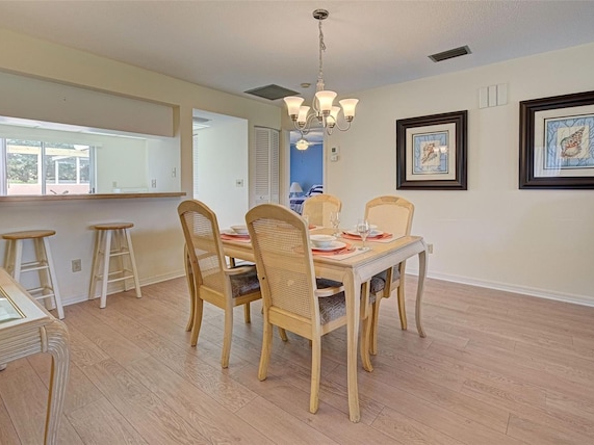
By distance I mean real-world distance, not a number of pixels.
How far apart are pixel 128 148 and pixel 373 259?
17.1ft

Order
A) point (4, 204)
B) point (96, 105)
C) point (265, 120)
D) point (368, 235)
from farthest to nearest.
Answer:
point (265, 120), point (96, 105), point (4, 204), point (368, 235)

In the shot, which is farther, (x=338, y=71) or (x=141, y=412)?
(x=338, y=71)

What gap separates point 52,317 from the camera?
1.11 meters

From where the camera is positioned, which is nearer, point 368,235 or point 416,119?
point 368,235

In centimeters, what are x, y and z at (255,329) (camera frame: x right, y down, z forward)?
(-32, 82, 263)

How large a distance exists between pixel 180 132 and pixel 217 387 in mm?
2992

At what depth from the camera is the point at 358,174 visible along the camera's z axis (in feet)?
14.7

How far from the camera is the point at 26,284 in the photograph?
3.01 meters

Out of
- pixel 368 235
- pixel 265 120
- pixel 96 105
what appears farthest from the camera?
pixel 265 120

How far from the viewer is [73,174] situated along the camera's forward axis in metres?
5.52

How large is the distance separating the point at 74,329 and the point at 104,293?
1.70 feet

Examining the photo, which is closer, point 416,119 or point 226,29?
point 226,29

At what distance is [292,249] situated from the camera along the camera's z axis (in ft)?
5.31

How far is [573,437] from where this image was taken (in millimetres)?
1447

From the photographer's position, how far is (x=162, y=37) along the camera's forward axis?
112 inches

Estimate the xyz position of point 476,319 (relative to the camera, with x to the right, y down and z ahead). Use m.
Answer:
(1.46, 0.79, 2.73)

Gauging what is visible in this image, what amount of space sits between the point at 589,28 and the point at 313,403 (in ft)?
11.1

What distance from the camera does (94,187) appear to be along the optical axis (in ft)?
18.4

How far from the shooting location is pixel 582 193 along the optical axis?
118 inches

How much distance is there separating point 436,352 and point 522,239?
188 centimetres

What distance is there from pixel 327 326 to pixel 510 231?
266 centimetres

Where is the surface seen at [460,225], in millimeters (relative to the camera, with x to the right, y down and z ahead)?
(1802, 29, 3724)
